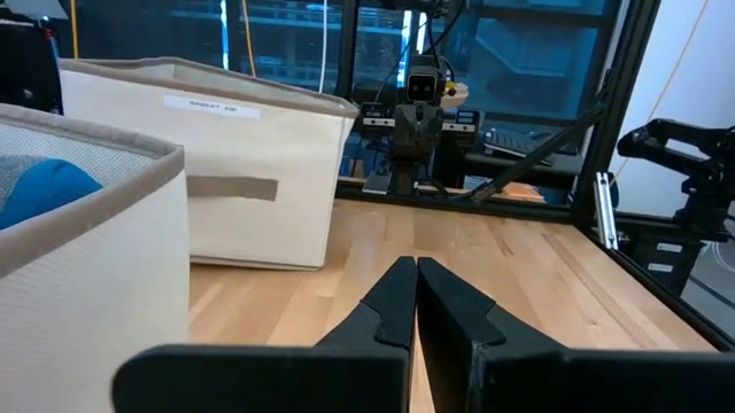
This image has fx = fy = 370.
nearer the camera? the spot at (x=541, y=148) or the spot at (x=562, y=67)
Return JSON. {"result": "spot at (x=541, y=148)"}
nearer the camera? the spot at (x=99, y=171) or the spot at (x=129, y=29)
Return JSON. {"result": "spot at (x=99, y=171)"}
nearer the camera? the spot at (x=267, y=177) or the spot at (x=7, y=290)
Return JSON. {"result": "spot at (x=7, y=290)"}
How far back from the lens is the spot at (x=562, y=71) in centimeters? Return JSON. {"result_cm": 267.5}
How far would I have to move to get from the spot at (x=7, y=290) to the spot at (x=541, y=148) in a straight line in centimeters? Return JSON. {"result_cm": 76.5}
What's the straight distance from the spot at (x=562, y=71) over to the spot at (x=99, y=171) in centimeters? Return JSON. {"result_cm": 308.3}
